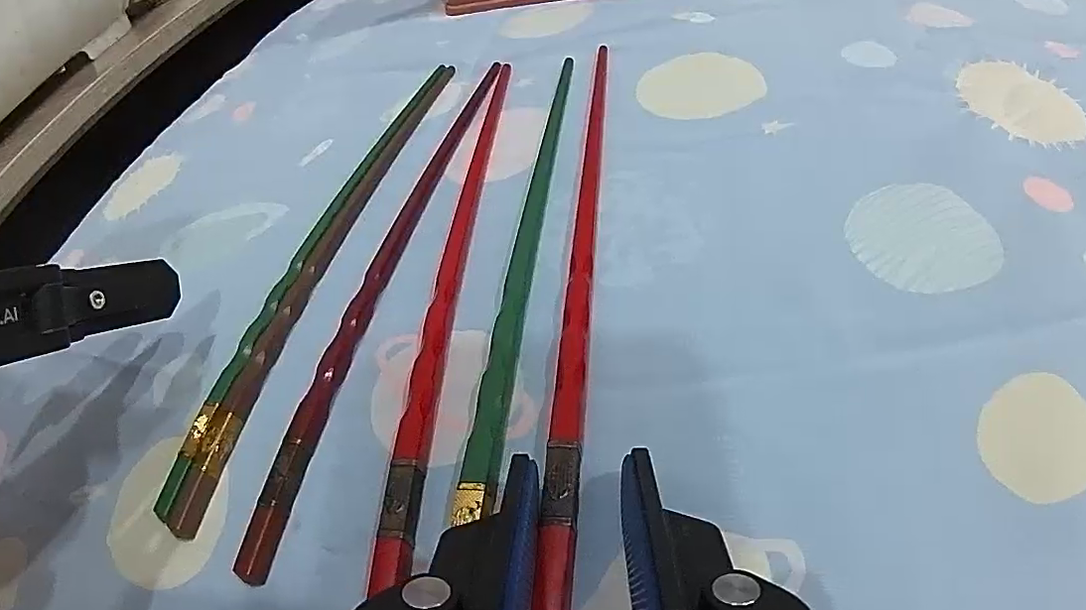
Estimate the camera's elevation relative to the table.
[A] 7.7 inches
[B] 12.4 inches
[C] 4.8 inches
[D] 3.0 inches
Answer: C
